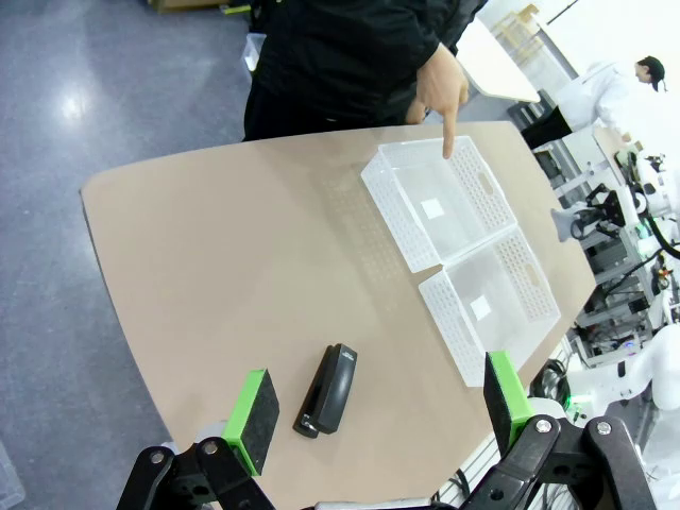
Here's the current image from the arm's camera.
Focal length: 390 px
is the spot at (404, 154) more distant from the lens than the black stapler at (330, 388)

Yep

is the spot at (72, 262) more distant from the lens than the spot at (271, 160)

Yep

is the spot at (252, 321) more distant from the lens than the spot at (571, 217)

Nope

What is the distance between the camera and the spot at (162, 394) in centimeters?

Approximately 37 centimeters.

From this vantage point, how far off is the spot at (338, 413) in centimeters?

It's roughly 41 centimeters from the lens.

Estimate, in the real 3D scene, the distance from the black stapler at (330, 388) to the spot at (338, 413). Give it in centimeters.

About 3 centimeters, straight-line.

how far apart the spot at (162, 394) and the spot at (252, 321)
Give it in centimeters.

Just about 14 centimeters.

